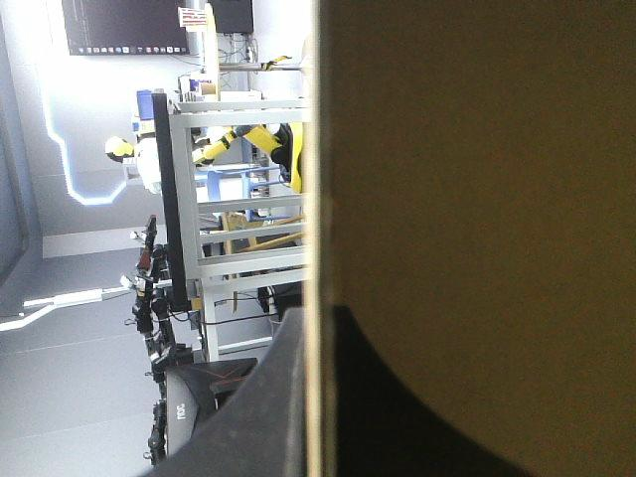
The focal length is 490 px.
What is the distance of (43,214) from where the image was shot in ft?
15.345

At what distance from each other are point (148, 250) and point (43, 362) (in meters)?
1.897

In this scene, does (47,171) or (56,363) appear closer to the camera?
(56,363)

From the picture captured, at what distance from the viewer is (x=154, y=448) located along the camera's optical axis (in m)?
2.109

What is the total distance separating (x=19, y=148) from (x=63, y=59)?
0.899 metres

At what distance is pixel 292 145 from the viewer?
2.901 meters

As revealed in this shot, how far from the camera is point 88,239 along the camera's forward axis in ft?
15.690

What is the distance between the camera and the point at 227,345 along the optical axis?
2.615m

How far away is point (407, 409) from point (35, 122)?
16.974 feet

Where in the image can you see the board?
[477,199]

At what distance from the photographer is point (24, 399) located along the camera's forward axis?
3.016 m

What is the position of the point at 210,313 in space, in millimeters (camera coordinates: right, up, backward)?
(-385, -370, -1825)

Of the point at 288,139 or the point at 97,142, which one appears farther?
the point at 97,142

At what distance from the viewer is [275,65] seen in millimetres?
3171

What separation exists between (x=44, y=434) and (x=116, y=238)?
2.337m

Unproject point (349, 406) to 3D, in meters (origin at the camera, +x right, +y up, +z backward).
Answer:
(0.005, -0.029, -0.075)

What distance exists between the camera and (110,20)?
454.5 cm

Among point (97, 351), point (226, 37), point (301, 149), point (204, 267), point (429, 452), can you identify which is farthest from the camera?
point (226, 37)
